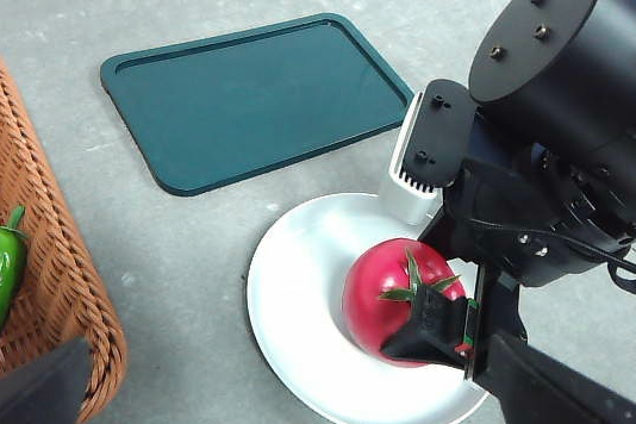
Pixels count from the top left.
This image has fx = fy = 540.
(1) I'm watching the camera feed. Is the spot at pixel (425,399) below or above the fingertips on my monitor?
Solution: In the picture, the spot at pixel (425,399) is below the fingertips.
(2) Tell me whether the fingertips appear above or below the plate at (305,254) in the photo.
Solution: The fingertips appear below the plate at (305,254) in the photo.
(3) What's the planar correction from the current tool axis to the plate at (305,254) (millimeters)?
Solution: Move 9 millimeters to the right and 95 millimeters down.
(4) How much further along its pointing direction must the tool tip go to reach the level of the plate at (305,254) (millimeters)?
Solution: Looks like 266 millimeters.
